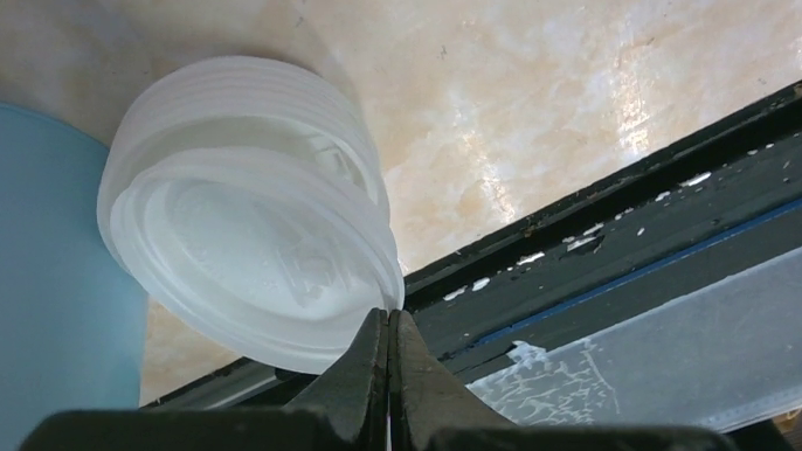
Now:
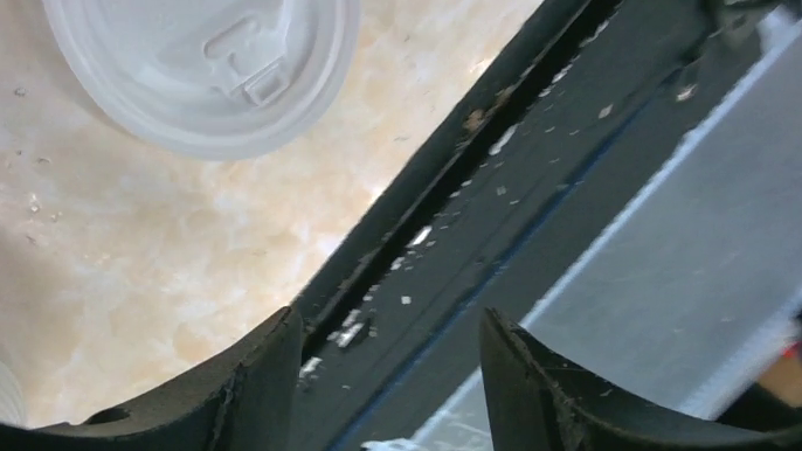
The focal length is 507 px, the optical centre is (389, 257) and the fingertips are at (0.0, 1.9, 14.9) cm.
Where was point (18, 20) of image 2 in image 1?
out of view
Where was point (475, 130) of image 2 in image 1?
[798, 95]
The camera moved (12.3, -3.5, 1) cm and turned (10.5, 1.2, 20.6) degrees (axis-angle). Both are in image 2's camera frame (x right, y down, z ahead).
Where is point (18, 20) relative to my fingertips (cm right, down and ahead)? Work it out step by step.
Same point in image 1: out of view, so can't triangulate
Depth by eye ≈ 14.7 cm
Right of the camera ≈ -10.9 cm
Down from the camera ≈ -7.0 cm
From the fingertips = (right, down, depth) - fingertips = (-10.9, -7.0, 14.7) - (0.0, 1.9, 14.9) = (-10.9, -8.9, -0.2) cm
Between the fingers? no
